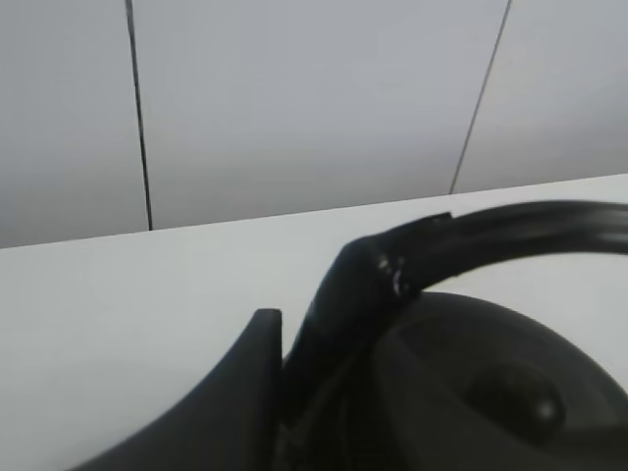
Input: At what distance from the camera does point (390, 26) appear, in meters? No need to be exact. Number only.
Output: 0.50
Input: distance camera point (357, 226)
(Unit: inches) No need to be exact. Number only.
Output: 19
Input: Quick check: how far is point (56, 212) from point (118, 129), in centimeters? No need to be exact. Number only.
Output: 11
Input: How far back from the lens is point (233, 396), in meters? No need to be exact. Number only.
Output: 0.08
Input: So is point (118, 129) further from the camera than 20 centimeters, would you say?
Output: yes
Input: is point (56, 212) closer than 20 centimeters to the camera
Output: no
